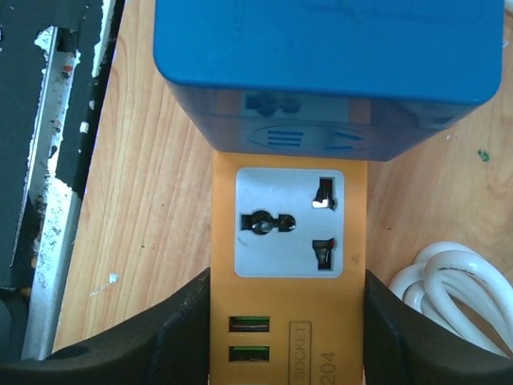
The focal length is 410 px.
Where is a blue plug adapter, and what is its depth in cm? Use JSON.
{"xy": [304, 78], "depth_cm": 6.6}
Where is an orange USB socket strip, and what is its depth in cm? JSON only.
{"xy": [287, 201], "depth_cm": 12.0}
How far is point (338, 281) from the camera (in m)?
0.12
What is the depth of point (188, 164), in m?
0.17
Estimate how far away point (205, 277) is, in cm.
13.2
